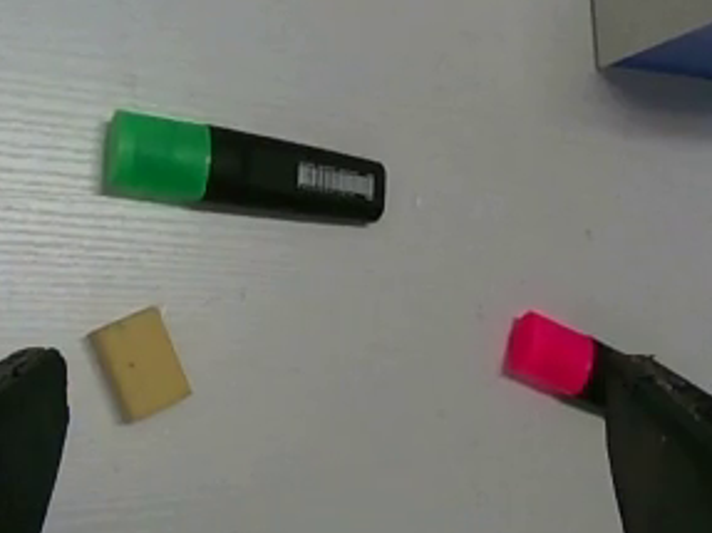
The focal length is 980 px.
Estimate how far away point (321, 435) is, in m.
0.360
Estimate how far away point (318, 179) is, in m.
0.355
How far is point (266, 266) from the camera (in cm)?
35.7
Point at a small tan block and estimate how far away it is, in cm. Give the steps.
Pixel: (132, 348)
Endpoints: (123, 321), (161, 410)
Size in pixels = √((161 - 123)² + (410 - 321)²) = 97 px
Actual size ≈ 3.2 cm
Distance from the camera = focal length × actual size / size in pixels = 980 × 3.2 / 97 = 32.3 cm
